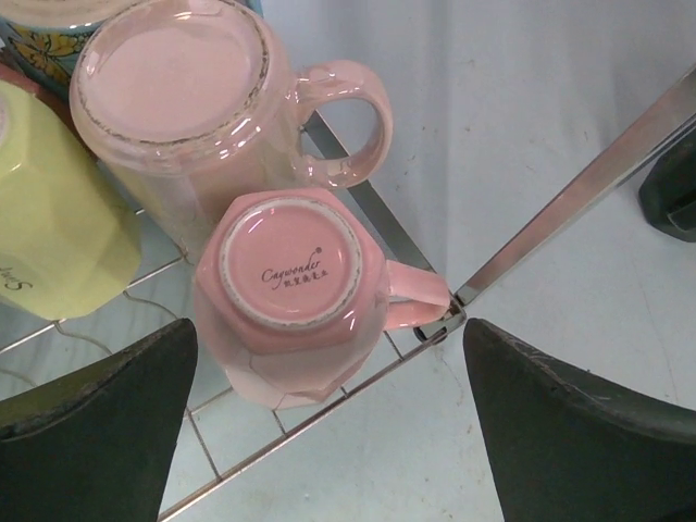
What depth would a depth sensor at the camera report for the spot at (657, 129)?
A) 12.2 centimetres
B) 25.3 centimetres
A
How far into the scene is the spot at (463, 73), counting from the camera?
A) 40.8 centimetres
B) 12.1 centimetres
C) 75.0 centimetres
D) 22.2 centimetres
A
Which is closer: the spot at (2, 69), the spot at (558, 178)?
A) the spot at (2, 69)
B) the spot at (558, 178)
A
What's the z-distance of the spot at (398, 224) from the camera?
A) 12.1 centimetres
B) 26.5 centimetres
B
